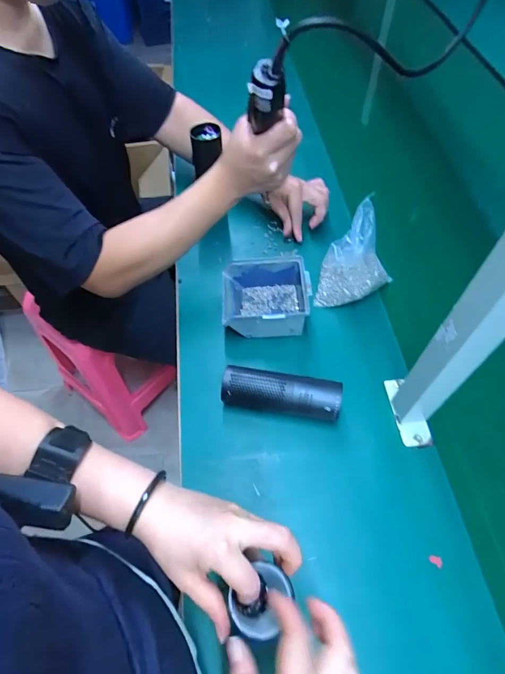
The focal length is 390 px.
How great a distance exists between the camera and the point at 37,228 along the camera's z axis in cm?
52.7

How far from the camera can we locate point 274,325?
0.607 m

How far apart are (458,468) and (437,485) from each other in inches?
1.37

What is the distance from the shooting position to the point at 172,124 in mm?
803

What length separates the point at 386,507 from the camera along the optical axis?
48.7cm

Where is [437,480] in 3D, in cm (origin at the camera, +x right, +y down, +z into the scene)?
(23.9, 18.7, 50.3)

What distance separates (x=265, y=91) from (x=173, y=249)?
0.757 ft

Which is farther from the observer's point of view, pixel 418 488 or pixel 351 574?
pixel 418 488

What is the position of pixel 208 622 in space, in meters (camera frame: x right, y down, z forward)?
(-0.049, 0.319, 0.410)

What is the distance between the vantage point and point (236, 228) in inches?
30.10

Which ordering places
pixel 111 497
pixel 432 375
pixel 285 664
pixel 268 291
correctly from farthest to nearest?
pixel 268 291 > pixel 432 375 > pixel 111 497 > pixel 285 664

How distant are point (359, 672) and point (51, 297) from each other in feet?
2.715

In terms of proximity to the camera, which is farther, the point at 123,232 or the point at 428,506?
the point at 123,232

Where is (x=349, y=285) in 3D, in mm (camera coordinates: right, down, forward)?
(157, -83, 645)

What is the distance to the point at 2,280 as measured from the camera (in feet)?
4.114

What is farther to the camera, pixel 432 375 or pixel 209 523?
pixel 432 375

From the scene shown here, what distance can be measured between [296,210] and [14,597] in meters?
0.677

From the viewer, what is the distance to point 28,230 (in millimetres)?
525

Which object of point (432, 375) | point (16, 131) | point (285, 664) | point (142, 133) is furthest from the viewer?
point (142, 133)

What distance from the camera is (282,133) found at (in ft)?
1.622

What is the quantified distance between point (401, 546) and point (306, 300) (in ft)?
1.151

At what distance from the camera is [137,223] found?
553 mm

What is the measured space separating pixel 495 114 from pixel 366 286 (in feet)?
4.390
